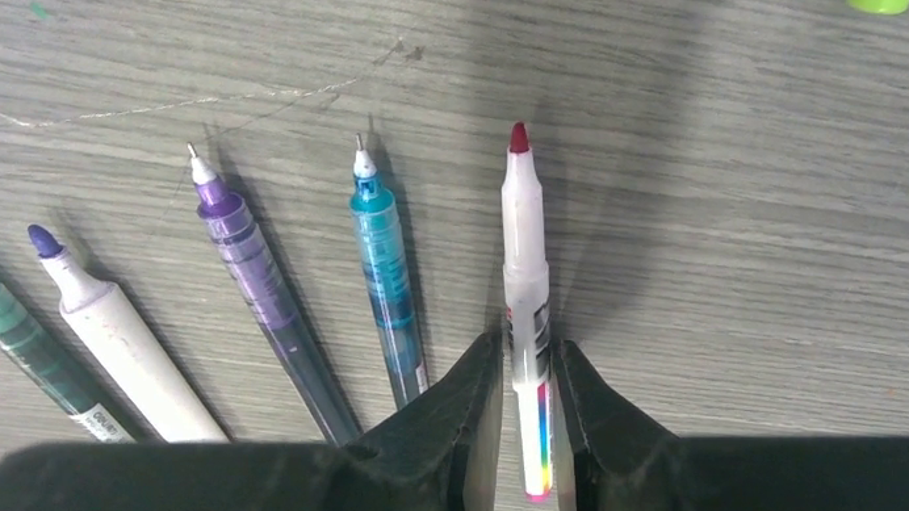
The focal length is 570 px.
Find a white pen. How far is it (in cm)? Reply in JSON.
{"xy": [99, 314], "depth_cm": 13.5}
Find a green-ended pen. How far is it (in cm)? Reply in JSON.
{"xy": [37, 354], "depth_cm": 14.8}
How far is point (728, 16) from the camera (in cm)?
9.3
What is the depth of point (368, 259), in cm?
12.0
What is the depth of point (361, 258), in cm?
12.1
